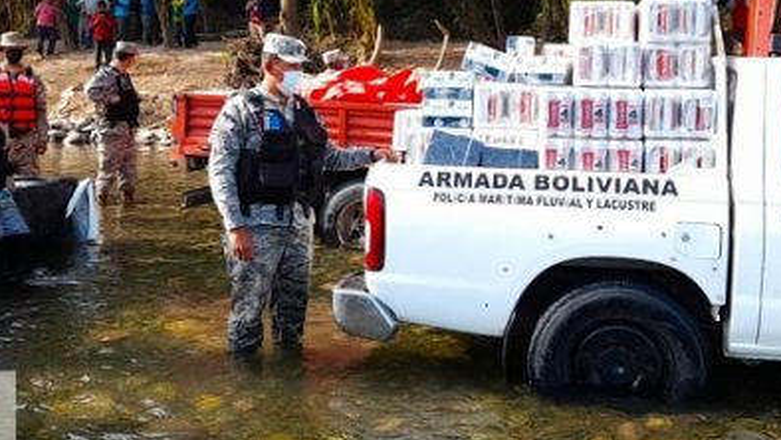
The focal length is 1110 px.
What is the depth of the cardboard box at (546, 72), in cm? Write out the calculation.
Edges: (515, 68), (571, 73)
Actual span ~ 28.0 cm
Span in pixels = sqrt((571 - 515)**2 + (73 - 68)**2) = 56 px
Depth = focal length * actual span / span in pixels = 1110 * 28.0 / 56 = 555.0 cm
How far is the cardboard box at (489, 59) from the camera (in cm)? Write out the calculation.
Edges: (463, 54), (514, 71)
Actual span ~ 28.7 cm
Span in pixels = sqrt((514 - 463)**2 + (71 - 54)**2) = 54 px
Depth = focal length * actual span / span in pixels = 1110 * 28.7 / 54 = 589.9 cm
